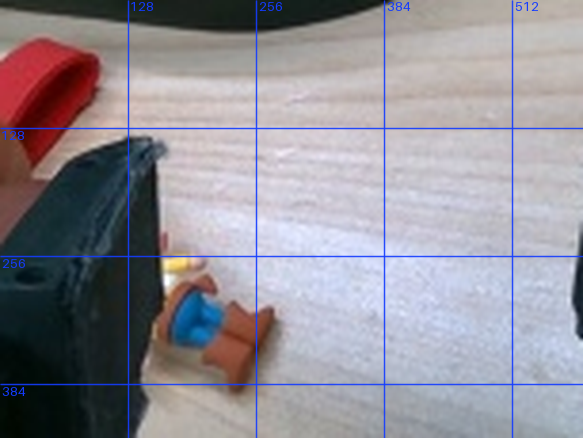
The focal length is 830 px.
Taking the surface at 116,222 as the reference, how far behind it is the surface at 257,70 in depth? Around 10.3 centimetres
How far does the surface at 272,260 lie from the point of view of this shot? Around 16.0 centimetres
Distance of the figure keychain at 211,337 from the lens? Around 14.6 centimetres
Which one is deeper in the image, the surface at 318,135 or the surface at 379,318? The surface at 318,135
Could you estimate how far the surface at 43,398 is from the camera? Around 7.4 centimetres
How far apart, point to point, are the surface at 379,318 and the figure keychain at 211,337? Around 3.0 centimetres
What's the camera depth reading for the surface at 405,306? Around 14.8 centimetres
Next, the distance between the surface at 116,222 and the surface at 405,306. Around 7.4 centimetres
